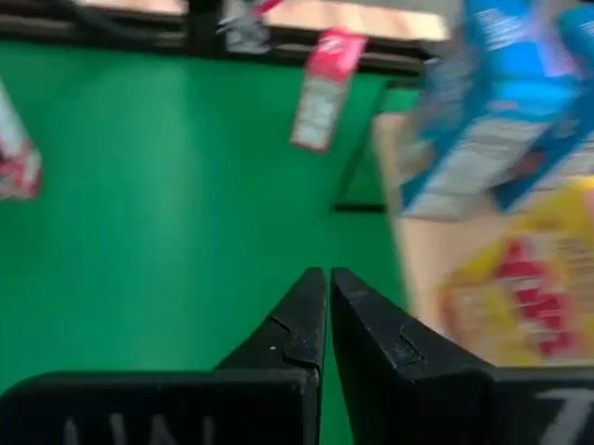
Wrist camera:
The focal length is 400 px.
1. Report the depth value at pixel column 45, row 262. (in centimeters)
37.6
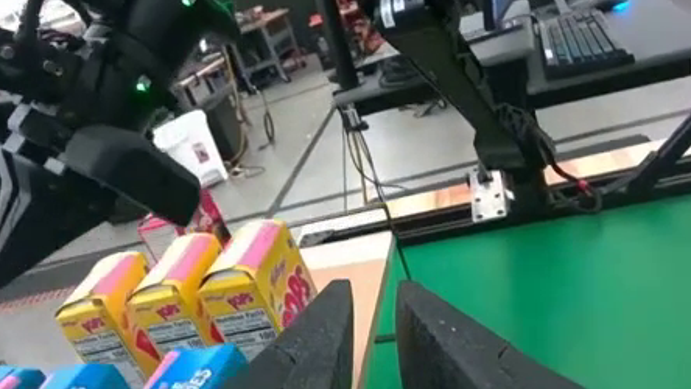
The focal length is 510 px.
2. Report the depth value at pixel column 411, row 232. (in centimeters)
80.0
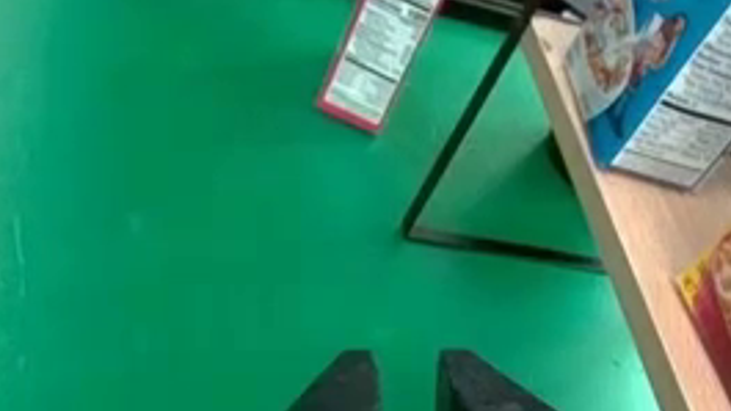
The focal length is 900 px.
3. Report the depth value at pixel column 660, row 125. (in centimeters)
32.0
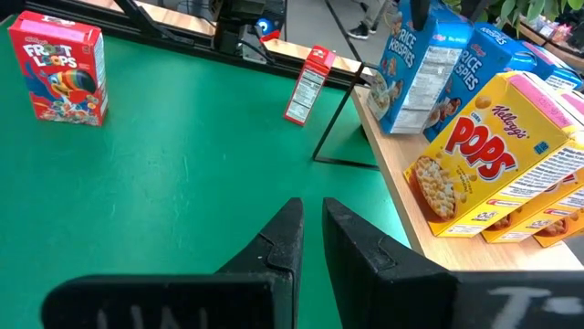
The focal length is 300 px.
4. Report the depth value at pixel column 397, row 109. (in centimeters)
30.9
